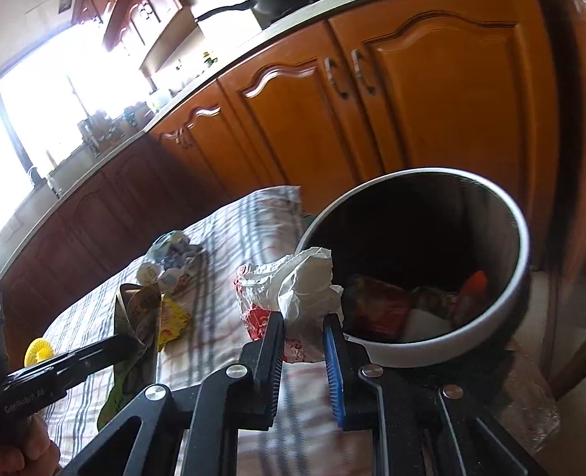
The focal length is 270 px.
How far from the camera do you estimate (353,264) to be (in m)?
0.29

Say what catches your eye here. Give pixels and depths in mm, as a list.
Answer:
- bin (522, 265): 125 mm

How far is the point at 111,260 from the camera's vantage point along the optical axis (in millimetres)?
1330

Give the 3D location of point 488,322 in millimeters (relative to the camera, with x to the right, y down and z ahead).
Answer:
(113, 47, 120)

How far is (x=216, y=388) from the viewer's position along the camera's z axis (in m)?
0.07

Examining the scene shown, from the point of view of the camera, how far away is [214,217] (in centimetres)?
44.8

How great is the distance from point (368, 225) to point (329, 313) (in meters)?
0.19

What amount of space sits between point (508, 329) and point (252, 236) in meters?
0.28

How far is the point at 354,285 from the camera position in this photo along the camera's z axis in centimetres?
24.5

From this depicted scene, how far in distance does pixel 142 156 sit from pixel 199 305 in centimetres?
146.6

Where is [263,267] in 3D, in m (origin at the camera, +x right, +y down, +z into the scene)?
(-0.015, 0.015, 0.139)

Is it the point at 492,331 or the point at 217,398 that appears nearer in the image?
the point at 217,398

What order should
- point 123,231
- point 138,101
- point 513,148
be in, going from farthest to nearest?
point 138,101 > point 123,231 > point 513,148

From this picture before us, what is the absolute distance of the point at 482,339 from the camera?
0.421 feet

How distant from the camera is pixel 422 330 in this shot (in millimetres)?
230

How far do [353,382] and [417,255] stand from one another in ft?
0.87

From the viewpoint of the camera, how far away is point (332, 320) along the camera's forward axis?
111 millimetres

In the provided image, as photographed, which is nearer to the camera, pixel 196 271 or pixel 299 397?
pixel 299 397
